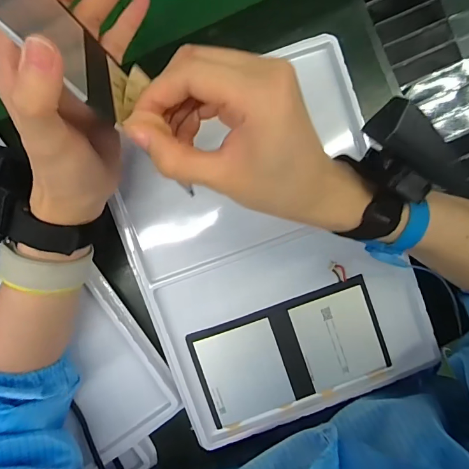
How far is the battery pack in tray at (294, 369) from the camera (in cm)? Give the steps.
Endpoints: (201, 384), (378, 321)
Real span ≈ 17.7 cm
Span in the image = √((378 − 201)² + (384 − 321)²) = 188 px
Focal length ≈ 390 px
Depth = focal length × real span ÷ span in the image = 390 × 17.7 ÷ 188 = 36.7 cm
